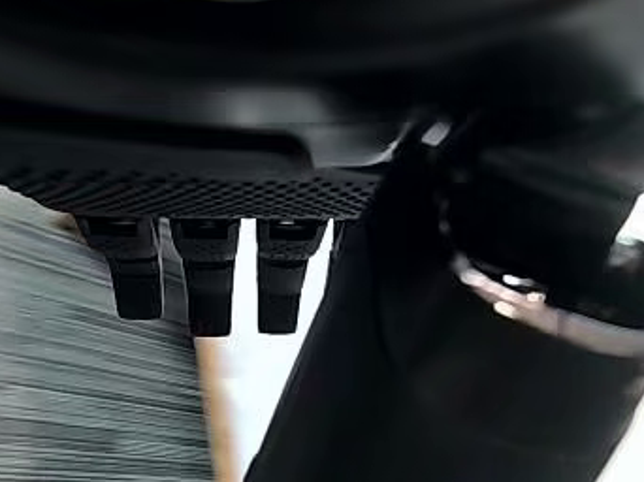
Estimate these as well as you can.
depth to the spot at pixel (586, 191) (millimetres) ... 62
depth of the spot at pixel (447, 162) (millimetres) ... 61
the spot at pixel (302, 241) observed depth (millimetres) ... 141
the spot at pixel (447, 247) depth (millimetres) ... 58
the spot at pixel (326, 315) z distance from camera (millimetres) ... 66
